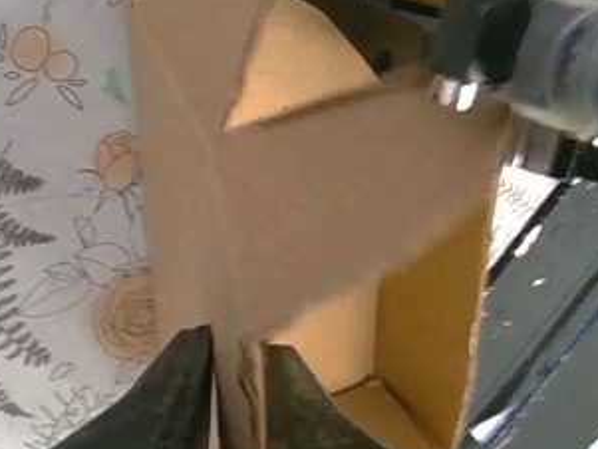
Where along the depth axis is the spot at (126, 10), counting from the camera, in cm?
Depth: 25.0 cm.
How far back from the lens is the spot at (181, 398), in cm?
Roughly 11.0 cm.
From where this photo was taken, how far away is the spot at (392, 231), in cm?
Its depth is about 11.4 cm.
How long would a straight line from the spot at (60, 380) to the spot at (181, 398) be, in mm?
Straight line: 194 mm.
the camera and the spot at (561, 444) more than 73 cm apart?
no
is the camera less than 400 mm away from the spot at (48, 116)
yes
